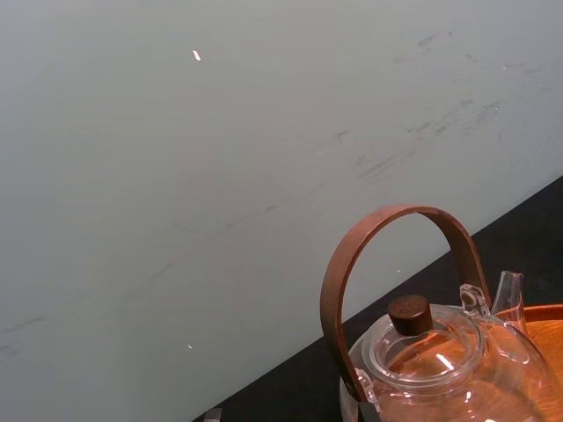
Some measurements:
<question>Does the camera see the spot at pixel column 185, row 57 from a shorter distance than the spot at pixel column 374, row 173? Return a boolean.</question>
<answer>true</answer>
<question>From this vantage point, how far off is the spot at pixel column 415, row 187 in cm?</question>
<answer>46.3 cm</answer>
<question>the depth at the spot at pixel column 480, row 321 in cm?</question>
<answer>21.2 cm</answer>
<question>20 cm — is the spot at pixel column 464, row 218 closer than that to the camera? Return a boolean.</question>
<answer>false</answer>
